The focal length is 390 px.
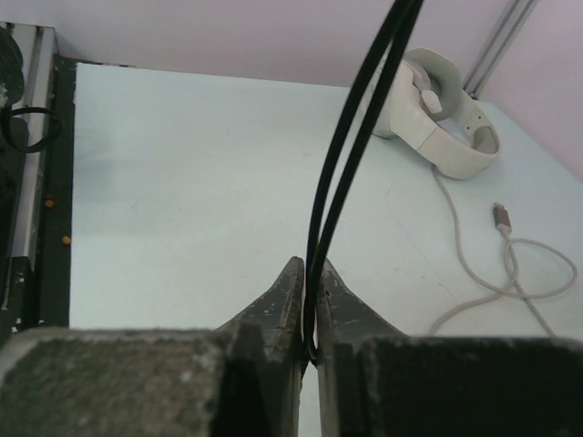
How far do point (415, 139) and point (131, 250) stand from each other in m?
0.34

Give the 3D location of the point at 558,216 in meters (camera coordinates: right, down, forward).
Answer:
(0.363, -0.003, 0.511)

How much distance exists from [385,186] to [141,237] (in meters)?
0.27

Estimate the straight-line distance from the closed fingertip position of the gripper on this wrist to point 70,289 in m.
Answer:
0.21

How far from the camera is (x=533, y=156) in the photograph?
62.1 centimetres

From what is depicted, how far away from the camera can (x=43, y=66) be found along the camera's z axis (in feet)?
1.48

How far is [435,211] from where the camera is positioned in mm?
446

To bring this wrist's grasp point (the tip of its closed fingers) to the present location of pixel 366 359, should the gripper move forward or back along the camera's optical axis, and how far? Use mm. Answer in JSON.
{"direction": "back", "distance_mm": 117}

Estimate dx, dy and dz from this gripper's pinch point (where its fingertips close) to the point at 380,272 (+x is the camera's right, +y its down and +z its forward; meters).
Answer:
(0.076, 0.032, 0.208)

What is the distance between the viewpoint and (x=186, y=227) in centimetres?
34.0

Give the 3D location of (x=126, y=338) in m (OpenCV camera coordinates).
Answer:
(-0.015, 0.011, 0.036)

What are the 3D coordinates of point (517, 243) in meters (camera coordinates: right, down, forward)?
(0.264, 0.029, 0.444)

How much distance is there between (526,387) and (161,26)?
0.61 meters

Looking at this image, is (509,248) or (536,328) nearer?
(536,328)

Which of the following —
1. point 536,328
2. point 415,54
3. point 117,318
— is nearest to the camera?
point 117,318

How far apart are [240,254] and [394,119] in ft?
0.89

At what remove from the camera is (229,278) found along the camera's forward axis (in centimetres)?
31.3

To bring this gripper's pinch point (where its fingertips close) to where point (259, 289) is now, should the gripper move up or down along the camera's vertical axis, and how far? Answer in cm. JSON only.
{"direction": "down", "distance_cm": 3.9}

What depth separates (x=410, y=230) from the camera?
41.0 centimetres

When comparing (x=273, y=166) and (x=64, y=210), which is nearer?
(x=64, y=210)

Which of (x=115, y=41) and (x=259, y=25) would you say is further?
(x=259, y=25)

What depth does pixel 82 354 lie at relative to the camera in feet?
0.11

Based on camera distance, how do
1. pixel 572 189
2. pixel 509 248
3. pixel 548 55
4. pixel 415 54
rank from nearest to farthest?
pixel 509 248
pixel 415 54
pixel 572 189
pixel 548 55

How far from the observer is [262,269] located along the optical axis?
328 millimetres

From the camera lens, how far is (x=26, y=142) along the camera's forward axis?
0.36 metres

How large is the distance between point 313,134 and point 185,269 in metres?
0.26

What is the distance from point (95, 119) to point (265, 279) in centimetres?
25.0
